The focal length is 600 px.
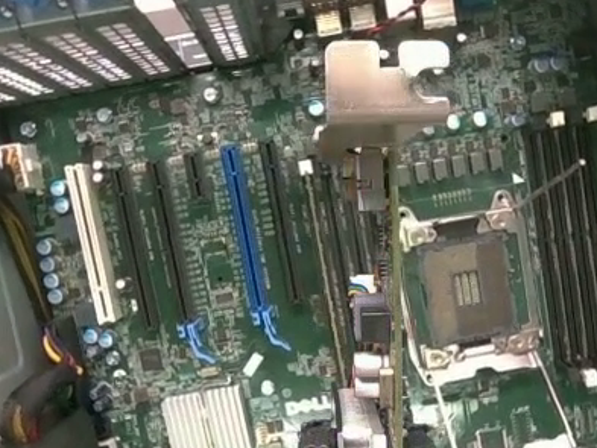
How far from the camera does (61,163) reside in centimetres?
33.3

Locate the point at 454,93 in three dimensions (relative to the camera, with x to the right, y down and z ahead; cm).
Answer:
(8.6, -7.1, 32.9)

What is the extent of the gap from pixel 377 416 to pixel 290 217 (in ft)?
0.64

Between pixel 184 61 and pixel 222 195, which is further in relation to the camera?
pixel 222 195

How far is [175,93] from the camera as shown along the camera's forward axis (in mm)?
332

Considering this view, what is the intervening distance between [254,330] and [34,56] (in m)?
0.17

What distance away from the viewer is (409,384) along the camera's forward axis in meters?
0.33

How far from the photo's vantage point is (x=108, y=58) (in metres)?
0.28

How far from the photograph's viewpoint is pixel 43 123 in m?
0.33

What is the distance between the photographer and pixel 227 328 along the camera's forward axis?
33.3 centimetres

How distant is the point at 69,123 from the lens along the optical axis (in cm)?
33.3

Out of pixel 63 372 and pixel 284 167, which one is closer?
pixel 63 372

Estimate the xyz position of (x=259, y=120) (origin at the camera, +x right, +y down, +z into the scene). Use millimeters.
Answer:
(-21, -56, 332)

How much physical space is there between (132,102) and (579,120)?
9.45 inches

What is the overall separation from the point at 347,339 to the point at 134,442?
134mm

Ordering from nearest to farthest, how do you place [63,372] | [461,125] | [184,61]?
[63,372] < [184,61] < [461,125]

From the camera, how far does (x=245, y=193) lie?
32.8cm
